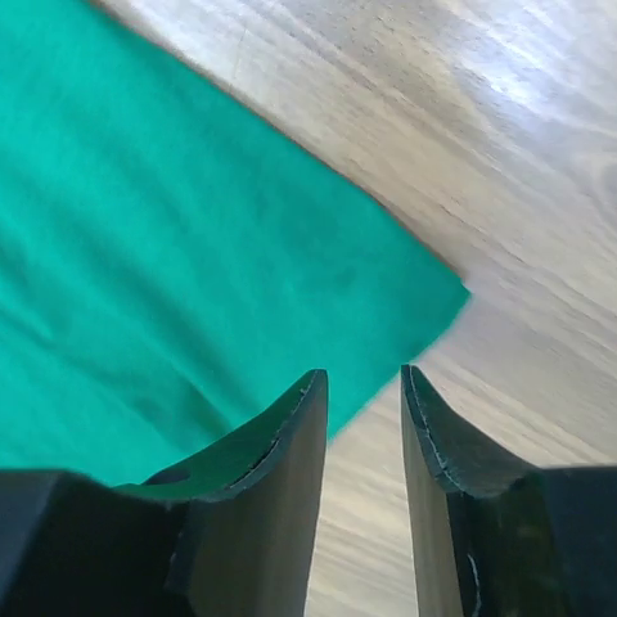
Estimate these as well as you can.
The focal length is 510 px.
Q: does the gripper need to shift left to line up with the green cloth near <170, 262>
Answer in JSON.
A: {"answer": true}
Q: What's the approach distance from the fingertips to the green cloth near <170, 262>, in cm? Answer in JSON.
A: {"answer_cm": 5.1}
